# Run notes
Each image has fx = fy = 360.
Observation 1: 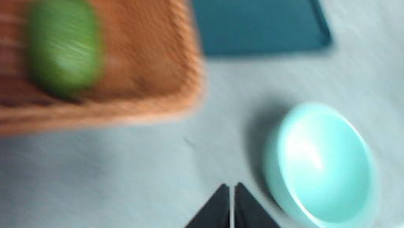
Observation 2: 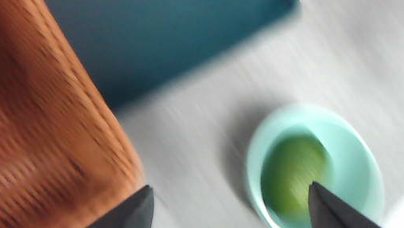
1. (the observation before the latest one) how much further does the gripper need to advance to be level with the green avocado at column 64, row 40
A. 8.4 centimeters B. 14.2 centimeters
B
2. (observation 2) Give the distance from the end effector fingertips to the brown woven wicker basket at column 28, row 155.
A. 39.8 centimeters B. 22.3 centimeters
B
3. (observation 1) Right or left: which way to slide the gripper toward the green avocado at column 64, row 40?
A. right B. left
B
